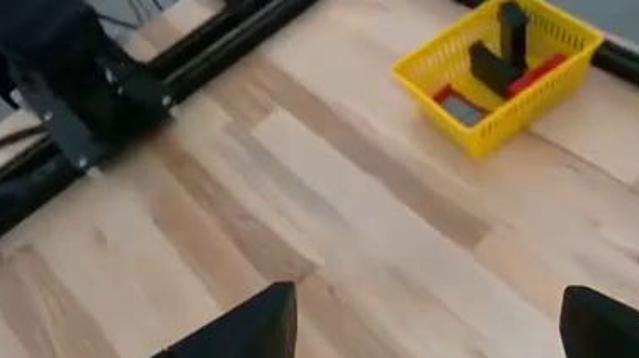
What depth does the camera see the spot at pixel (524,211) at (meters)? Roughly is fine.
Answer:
Approx. 0.44 m.
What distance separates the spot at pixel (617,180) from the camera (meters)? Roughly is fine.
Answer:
Approx. 0.43 m.
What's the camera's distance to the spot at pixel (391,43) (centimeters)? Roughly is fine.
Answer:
Approx. 61 cm.
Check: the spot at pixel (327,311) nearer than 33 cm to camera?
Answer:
No.
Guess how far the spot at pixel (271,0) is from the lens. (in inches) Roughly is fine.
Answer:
Approx. 28 in.
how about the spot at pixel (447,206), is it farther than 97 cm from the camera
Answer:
No.
